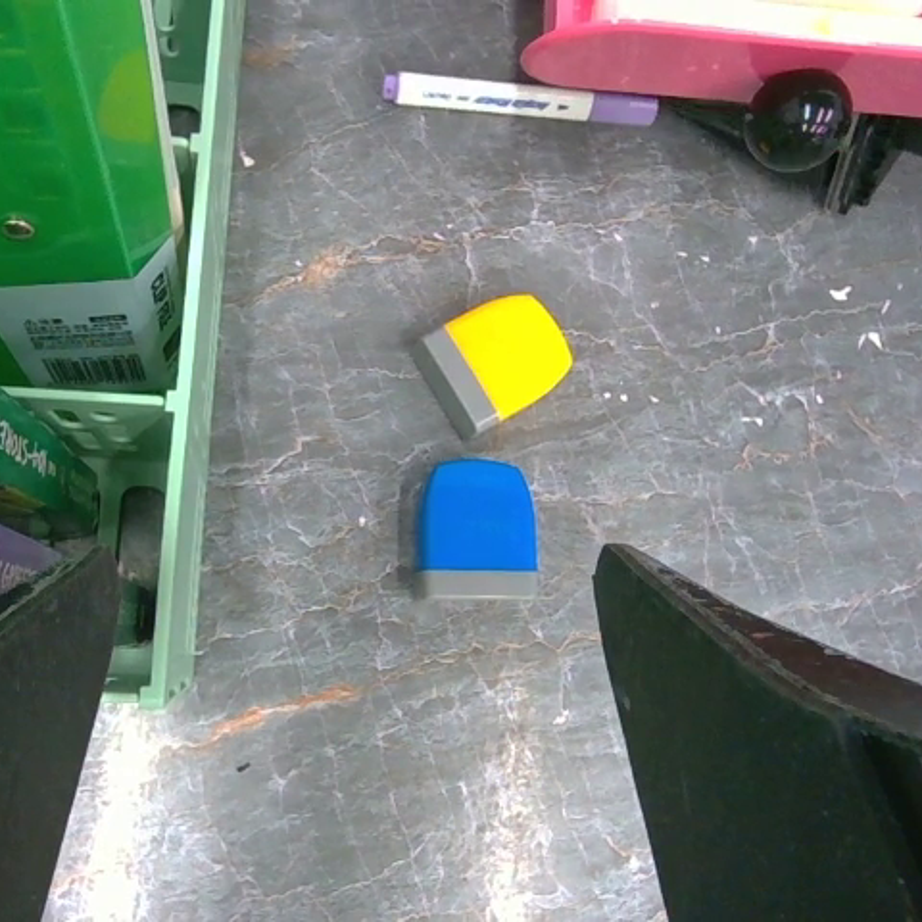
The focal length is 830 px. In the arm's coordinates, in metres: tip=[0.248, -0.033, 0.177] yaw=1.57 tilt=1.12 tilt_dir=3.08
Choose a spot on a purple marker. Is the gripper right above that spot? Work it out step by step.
Purple marker: pixel (429, 91)
Where the gripper would land: (305, 618)
Error right in the image ≈ 0.050 m
Error up in the image ≈ 0.221 m
Image right, in the arm's axes = (cos(yaw), sin(yaw)) = (cos(1.57), sin(1.57)) = (0.001, 1.000)
Image up, in the arm's axes = (-sin(yaw), cos(yaw)) = (-1.000, 0.001)
Move = error right × image right + error up × image up = 0.050 × (0.001, 1.000) + 0.221 × (-1.000, 0.001) = (-0.221, 0.050) m
Target = tip + move = (0.248, -0.033) + (-0.221, 0.050) = (0.027, 0.017) m
Length of the move = √((-0.221)² + 0.050²) = 0.227 m
Lined up (within 0.02 m)? 0.227 ≥ 0.02, so no
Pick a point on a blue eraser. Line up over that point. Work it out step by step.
Blue eraser: pixel (475, 519)
Where the gripper would land: (305, 618)
Error right in the image ≈ 0.060 m
Error up in the image ≈ 0.034 m
Image right, in the arm's axes = (cos(yaw), sin(yaw)) = (cos(1.57), sin(1.57)) = (0.001, 1.000)
Image up, in the arm's axes = (-sin(yaw), cos(yaw)) = (-1.000, 0.001)
Move = error right × image right + error up × image up = 0.060 × (0.001, 1.000) + 0.034 × (-1.000, 0.001) = (-0.034, 0.060) m
Target = tip + move = (0.248, -0.033) + (-0.034, 0.060) = (0.214, 0.027) m
Length of the move = √((-0.034)² + 0.060²) = 0.069 m
Lined up before moving (within 0.02 m)? 0.069 ≥ 0.02, so no
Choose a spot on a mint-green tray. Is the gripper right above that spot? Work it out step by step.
Mint-green tray: pixel (141, 436)
Where the gripper would land: (305, 618)
Error right in the image ≈ -0.058 m
Error up in the image ≈ 0.056 m
Image right, in the arm's axes = (cos(yaw), sin(yaw)) = (cos(1.57), sin(1.57)) = (0.001, 1.000)
Image up, in the arm's axes = (-sin(yaw), cos(yaw)) = (-1.000, 0.001)
Move = error right × image right + error up × image up = -0.058 × (0.001, 1.000) + 0.056 × (-1.000, 0.001) = (-0.056, -0.058) m
Target = tip + move = (0.248, -0.033) + (-0.056, -0.058) = (0.192, -0.091) m
Length of the move = √((-0.056)² + (-0.058)²) = 0.081 m
Lined up (within 0.02 m)? 0.081 ≥ 0.02, so no
